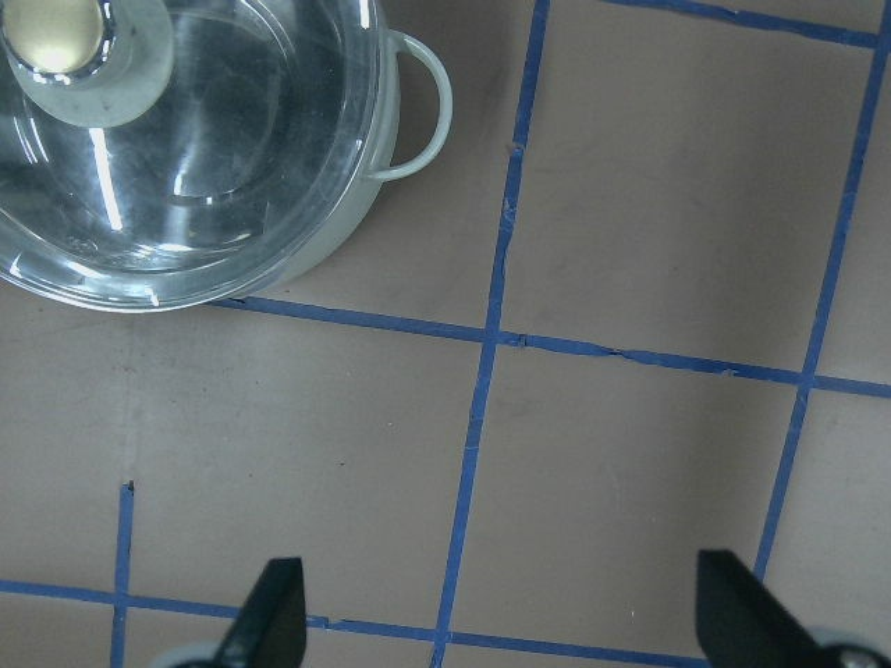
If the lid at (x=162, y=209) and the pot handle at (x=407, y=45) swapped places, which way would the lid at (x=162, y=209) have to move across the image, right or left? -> right
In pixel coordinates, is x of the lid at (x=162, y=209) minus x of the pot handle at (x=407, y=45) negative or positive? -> negative
